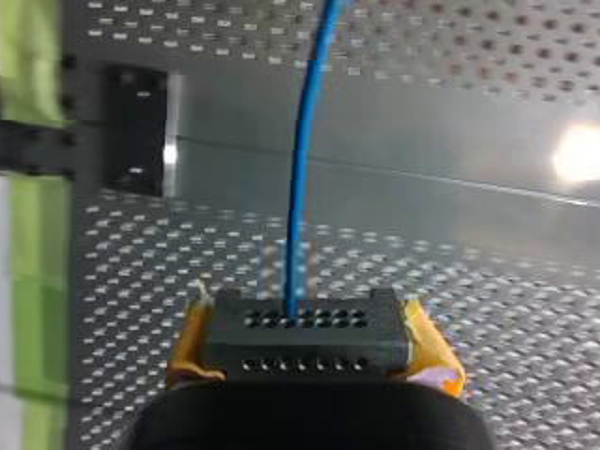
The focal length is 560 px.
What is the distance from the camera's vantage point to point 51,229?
480mm

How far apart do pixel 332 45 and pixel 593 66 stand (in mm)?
186

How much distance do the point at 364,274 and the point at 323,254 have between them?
0.038m

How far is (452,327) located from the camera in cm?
46.4

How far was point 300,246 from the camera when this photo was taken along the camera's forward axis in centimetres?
46.1

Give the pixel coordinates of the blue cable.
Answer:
(300, 169)

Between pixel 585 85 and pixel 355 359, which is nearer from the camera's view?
pixel 355 359

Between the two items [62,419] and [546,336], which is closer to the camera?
[546,336]

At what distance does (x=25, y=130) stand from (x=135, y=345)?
0.666ft

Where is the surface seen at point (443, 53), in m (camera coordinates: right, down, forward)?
(0.105, -0.125, 0.418)

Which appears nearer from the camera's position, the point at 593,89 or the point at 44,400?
the point at 593,89

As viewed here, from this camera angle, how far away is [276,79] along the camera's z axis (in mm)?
432

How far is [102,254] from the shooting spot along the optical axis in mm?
481

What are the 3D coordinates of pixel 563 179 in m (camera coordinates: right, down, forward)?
(0.198, -0.034, 0.428)

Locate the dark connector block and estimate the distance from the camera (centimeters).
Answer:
[310, 347], 10.5 centimeters

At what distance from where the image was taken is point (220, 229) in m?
0.465

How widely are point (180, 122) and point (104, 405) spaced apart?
0.271m

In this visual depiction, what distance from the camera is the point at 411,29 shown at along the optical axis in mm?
414

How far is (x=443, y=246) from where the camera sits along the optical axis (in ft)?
1.474
